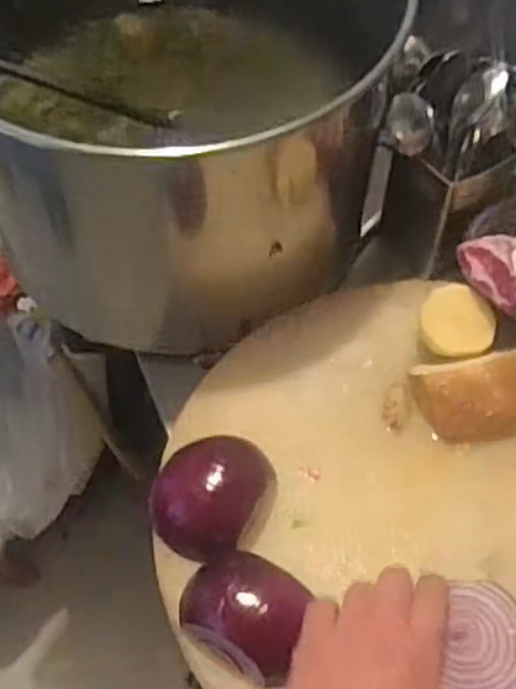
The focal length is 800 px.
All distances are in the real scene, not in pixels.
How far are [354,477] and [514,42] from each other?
1.119 feet

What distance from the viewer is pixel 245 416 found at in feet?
1.920

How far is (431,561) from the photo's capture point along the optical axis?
0.524 metres

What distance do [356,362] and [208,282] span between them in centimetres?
13.0

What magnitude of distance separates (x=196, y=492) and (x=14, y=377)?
0.476 metres

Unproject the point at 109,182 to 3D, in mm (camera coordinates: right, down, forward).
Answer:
(-102, -109, 580)

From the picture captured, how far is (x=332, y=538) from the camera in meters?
0.536

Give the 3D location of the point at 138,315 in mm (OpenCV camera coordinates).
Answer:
(-95, -21, 651)

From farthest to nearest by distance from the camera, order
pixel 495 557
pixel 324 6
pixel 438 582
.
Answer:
1. pixel 324 6
2. pixel 495 557
3. pixel 438 582

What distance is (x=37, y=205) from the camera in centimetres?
60.6

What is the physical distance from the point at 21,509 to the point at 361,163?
0.561 m

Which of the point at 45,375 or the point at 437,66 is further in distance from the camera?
the point at 45,375

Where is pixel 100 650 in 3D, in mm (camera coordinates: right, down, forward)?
(-263, 507, 1273)

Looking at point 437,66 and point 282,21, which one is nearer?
point 437,66

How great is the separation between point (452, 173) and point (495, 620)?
36.3 centimetres

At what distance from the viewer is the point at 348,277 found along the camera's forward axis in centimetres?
72.7

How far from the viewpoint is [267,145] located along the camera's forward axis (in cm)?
58.1

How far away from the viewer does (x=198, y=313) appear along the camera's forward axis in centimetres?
65.1

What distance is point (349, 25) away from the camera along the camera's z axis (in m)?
0.680

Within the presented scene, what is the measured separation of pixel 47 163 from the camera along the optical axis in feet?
1.891

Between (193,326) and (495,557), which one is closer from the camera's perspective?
(495,557)

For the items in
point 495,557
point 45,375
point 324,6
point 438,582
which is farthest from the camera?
point 45,375

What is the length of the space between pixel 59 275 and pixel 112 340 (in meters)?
0.064
